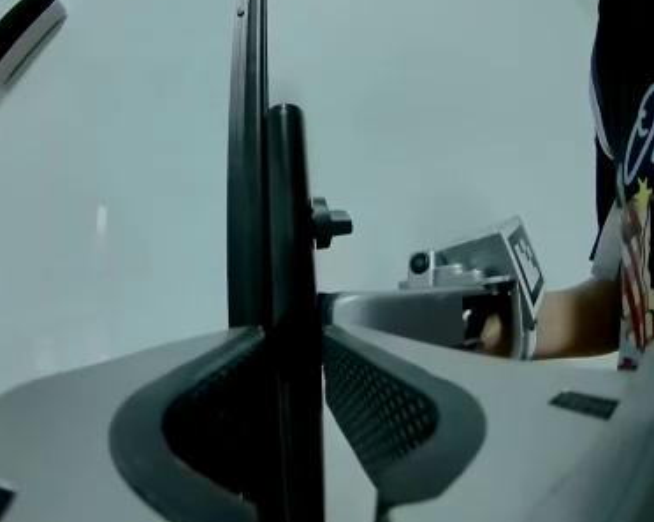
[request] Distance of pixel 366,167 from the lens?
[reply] 19.1 inches
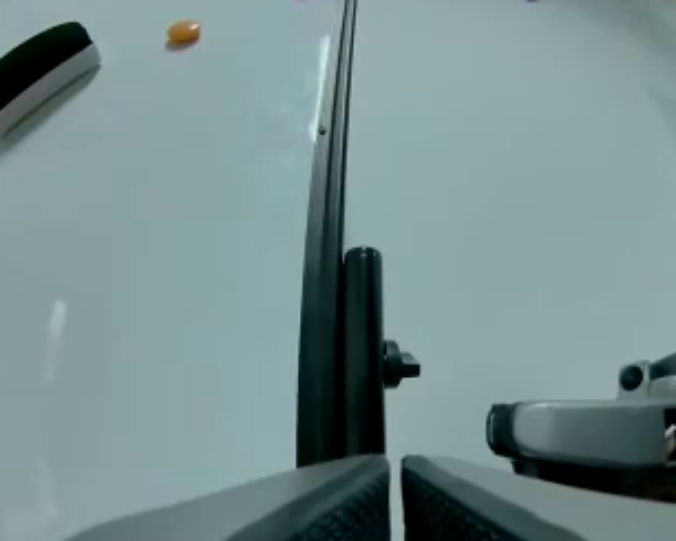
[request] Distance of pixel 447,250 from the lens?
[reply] 21.1 inches
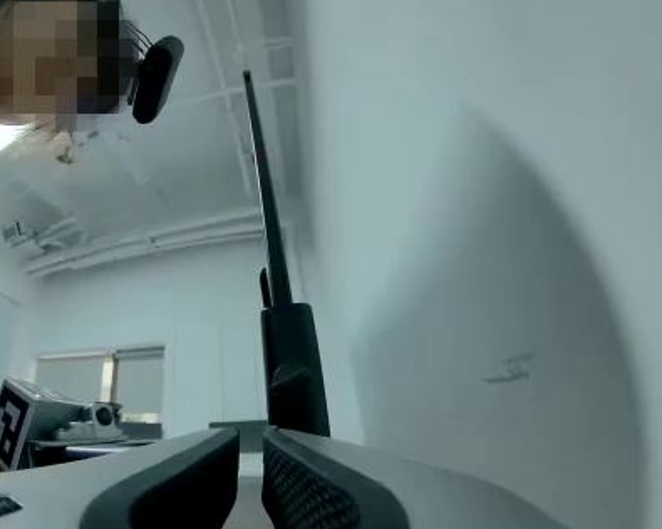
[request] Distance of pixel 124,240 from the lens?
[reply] 81.1 inches
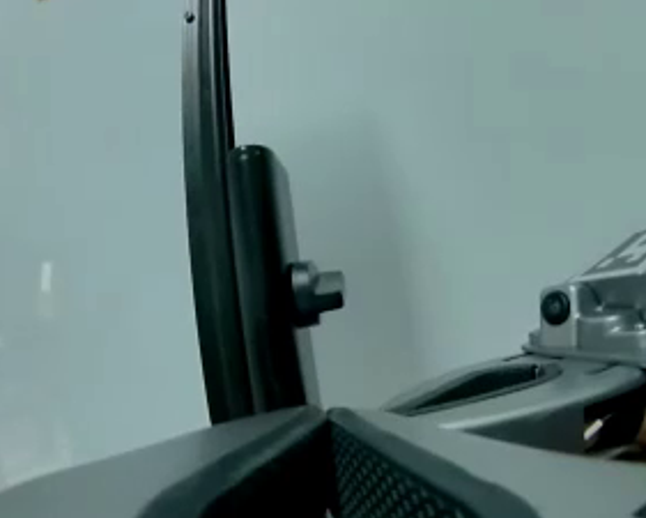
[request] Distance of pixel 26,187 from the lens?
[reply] 28.0 inches
